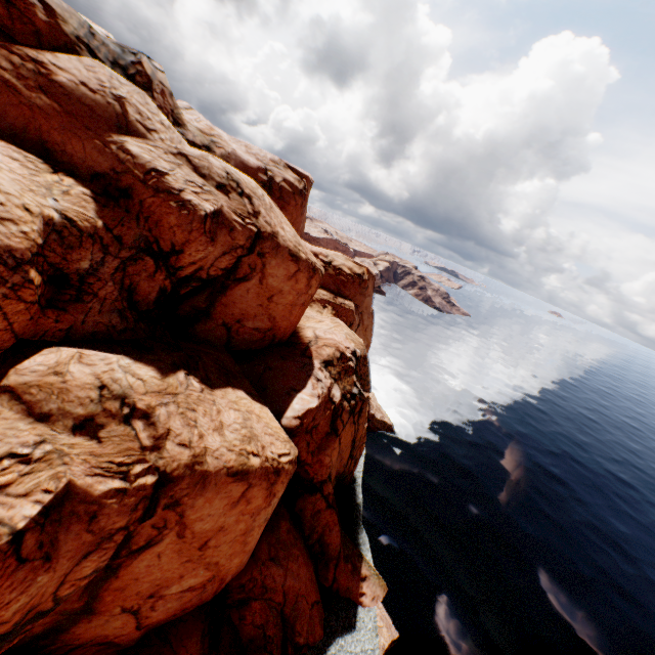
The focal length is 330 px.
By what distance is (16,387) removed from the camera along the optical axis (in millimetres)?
11781

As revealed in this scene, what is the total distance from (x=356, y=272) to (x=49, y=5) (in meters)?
37.3

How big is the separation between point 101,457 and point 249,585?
13061mm

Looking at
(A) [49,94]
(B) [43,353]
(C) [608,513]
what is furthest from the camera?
(C) [608,513]

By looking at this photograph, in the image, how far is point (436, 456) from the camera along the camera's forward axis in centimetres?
4703

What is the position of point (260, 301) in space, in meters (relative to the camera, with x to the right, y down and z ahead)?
(-5.16, -2.01, 25.19)

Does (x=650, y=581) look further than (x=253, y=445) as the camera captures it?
Yes

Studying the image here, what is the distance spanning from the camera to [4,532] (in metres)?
9.52

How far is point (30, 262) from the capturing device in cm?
1213

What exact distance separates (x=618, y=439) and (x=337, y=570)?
89.0 m

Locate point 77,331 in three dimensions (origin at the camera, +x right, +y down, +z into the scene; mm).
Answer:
(-11568, 166, 15141)

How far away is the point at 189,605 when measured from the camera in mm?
17438

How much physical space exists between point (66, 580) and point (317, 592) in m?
17.6

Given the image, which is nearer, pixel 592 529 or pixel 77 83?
pixel 77 83

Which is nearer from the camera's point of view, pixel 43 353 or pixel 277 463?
pixel 43 353

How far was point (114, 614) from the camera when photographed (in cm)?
1469

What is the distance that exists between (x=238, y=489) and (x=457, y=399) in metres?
59.7

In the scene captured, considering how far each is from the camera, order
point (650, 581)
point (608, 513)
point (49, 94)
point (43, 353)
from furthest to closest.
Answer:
point (608, 513), point (650, 581), point (49, 94), point (43, 353)

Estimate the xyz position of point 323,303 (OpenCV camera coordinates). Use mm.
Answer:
(-465, -3123, 42531)

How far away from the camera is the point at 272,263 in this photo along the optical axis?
24422 mm

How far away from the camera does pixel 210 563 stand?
1664cm

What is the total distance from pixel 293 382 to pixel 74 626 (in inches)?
638

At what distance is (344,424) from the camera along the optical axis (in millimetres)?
27062
